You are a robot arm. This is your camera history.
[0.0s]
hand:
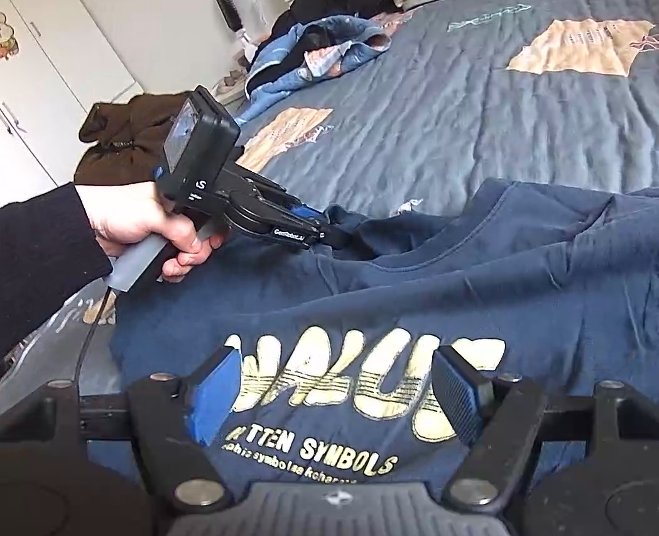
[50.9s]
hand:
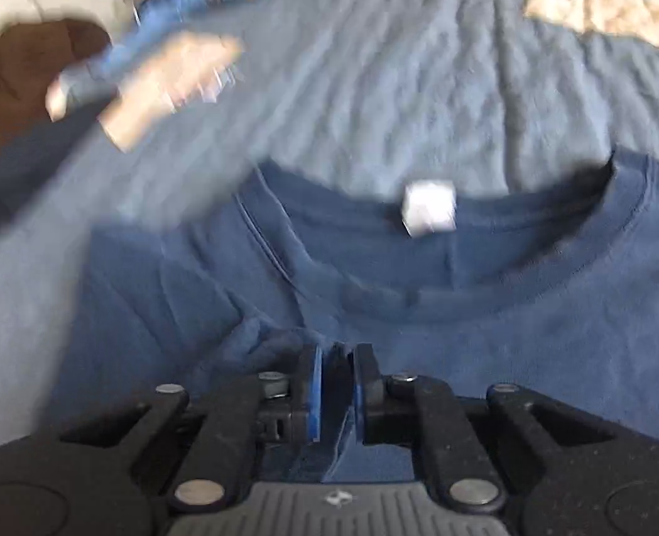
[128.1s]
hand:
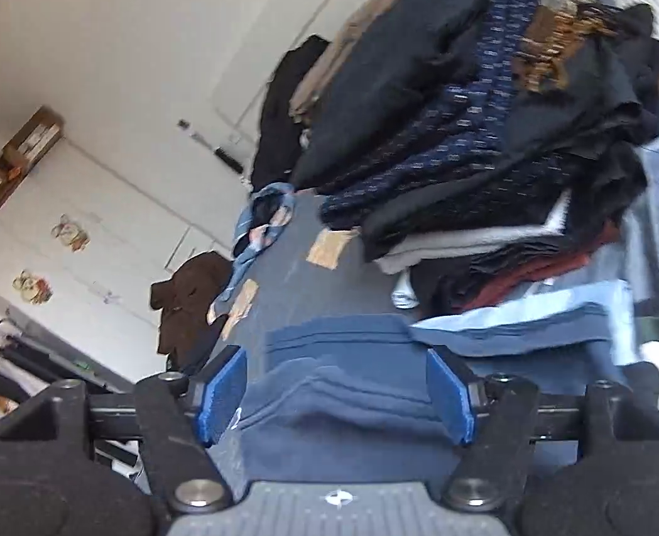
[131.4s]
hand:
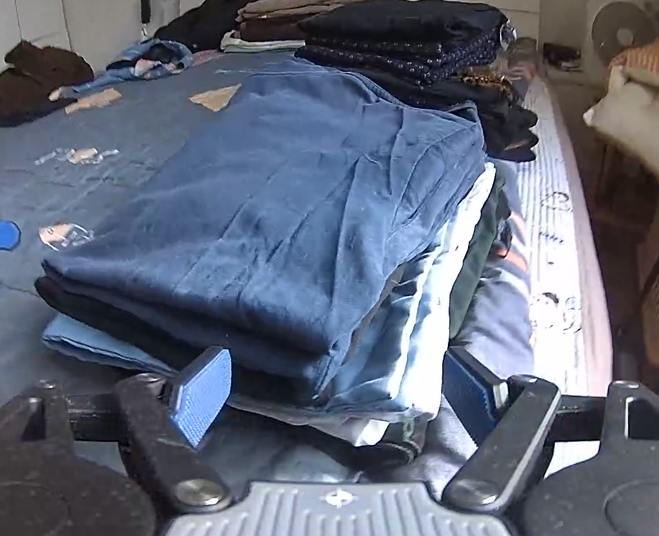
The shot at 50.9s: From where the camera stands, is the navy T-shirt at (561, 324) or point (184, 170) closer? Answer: The navy T-shirt at (561, 324)
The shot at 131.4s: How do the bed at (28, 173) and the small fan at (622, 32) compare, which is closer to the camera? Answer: The bed
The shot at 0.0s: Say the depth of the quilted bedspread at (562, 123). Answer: 40.5cm
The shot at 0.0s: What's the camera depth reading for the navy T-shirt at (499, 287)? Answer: 27.3cm
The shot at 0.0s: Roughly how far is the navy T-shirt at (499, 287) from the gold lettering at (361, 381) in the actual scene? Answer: 10.5cm
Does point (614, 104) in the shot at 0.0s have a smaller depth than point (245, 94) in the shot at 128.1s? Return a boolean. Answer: True
